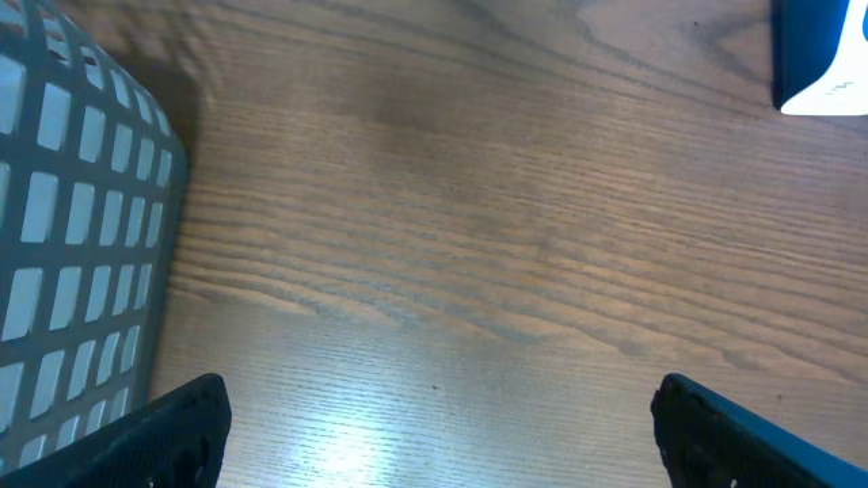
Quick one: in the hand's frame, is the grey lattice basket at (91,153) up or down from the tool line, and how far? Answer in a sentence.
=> The grey lattice basket at (91,153) is 25 mm up.
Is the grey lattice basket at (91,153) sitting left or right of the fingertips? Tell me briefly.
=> Left, judging by the image.
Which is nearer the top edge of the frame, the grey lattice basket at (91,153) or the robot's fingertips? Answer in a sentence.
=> The grey lattice basket at (91,153) is nearer the top of the frame than the robot's fingertips.
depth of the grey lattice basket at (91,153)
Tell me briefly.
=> Estimated at 188 mm.
